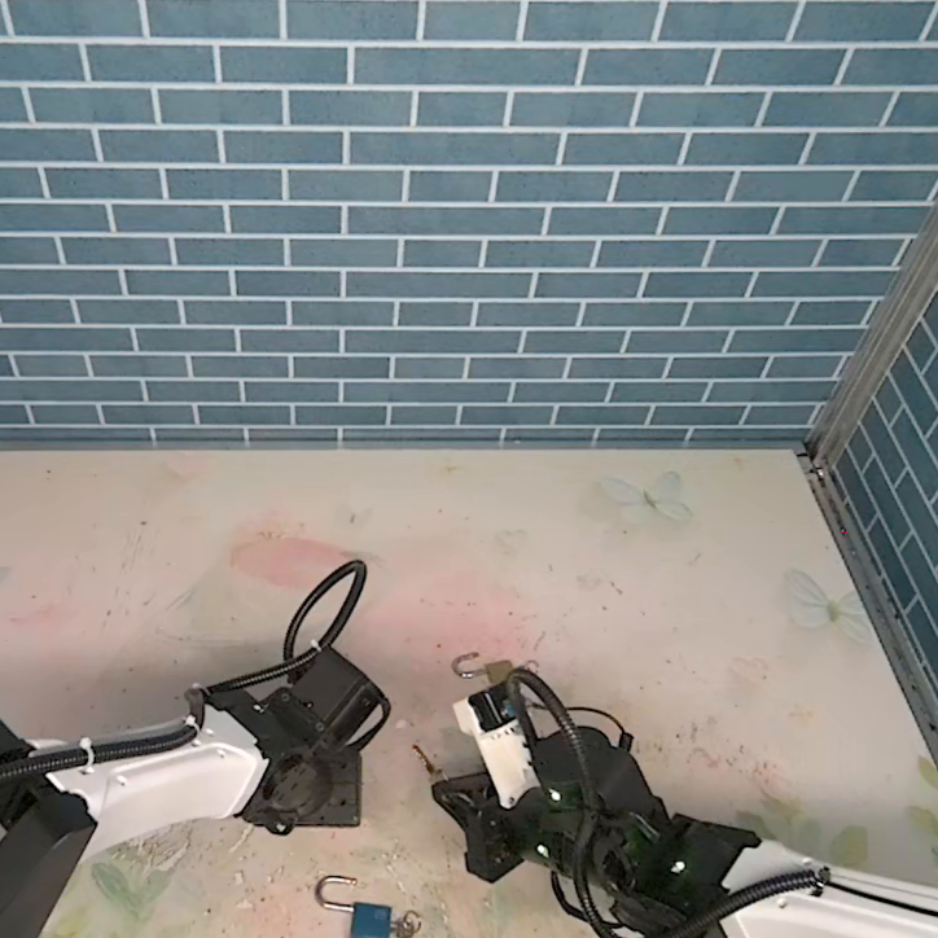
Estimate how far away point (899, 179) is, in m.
0.99
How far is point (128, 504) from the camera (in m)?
1.19
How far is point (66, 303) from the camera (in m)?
1.10
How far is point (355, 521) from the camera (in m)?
1.16
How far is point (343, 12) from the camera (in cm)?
85.8
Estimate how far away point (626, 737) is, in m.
0.72
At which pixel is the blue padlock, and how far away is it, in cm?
(371, 925), 84.8 cm
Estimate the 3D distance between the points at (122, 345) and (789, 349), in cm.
81.0
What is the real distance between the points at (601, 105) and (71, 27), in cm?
50.3
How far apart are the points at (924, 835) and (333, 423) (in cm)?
78.9
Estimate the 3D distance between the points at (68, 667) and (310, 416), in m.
0.44
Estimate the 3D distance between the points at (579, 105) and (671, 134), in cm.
10.1
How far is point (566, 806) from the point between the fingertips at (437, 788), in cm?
20.2
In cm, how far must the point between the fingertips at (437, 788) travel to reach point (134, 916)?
29.8
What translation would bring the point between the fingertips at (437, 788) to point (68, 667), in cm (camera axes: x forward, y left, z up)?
18.4, 37.9, 8.1
